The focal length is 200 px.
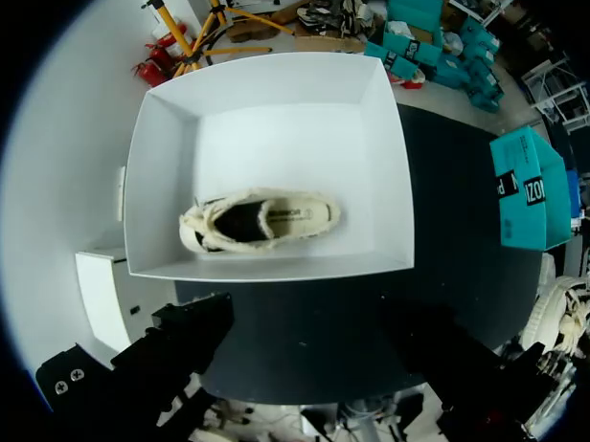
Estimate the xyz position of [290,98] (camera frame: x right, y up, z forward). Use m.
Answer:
(-0.010, 0.228, 0.326)

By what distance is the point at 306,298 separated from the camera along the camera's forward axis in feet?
1.110

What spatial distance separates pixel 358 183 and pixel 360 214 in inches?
2.19

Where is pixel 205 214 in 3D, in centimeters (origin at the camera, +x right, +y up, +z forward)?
(-12.6, 0.9, 26.6)

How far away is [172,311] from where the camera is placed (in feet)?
0.225

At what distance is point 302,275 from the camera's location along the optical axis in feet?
0.698

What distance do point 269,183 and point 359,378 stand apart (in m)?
0.450

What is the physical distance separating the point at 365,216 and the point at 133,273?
38.0 cm

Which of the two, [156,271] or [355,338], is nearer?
[156,271]

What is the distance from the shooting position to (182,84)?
231 millimetres

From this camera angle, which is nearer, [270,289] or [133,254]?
[133,254]

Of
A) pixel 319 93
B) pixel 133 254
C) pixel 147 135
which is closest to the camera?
pixel 133 254

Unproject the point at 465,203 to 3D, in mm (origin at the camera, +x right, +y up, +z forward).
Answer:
(373, 42, 329)

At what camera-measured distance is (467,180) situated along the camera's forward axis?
1.081 ft

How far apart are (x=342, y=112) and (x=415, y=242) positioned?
28.5 cm

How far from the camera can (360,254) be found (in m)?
0.325

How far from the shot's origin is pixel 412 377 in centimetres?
32.1

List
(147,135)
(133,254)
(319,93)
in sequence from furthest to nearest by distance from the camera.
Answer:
(319,93) > (147,135) > (133,254)

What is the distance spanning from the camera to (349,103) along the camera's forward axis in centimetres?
34.0

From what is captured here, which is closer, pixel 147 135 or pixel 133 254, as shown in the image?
pixel 133 254

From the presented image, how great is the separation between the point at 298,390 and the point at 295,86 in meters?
0.609

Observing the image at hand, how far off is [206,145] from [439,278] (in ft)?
1.773

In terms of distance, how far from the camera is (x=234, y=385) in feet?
1.119
